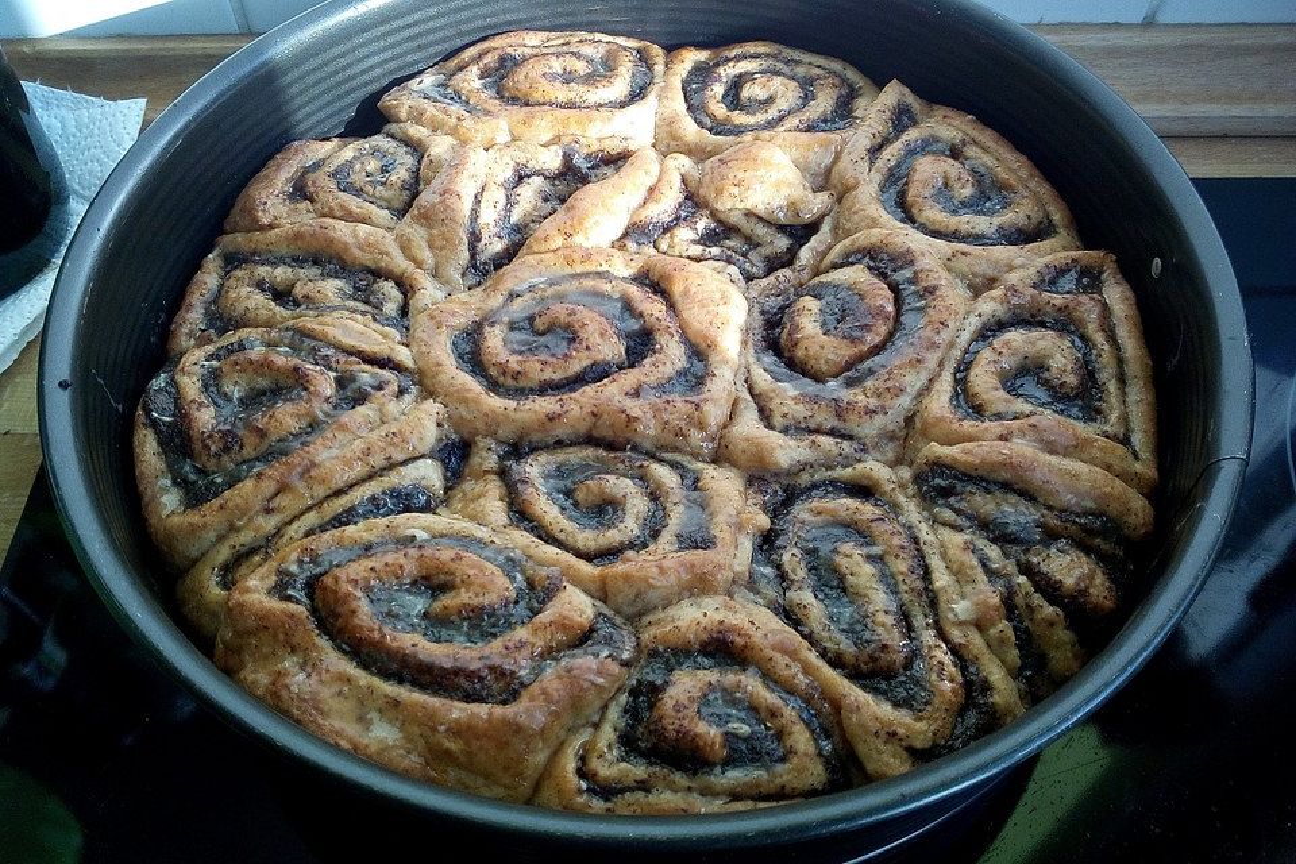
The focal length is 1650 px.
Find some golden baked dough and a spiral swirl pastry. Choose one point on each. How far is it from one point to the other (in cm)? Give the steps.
Golden baked dough: pixel (654, 428), depth ≈ 38.2 cm
Spiral swirl pastry: pixel (427, 648), depth ≈ 33.8 cm
Gap in the image plane ≈ 6.5 cm
Depth gap = 38.2 - 33.8 = 4.4 cm
Total distance = √(gap in the image plane² + depth gap²) = √(6.5² + 4.4²) = 7.8 cm
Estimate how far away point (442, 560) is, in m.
0.351
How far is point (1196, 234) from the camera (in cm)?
39.4
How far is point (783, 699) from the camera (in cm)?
33.8
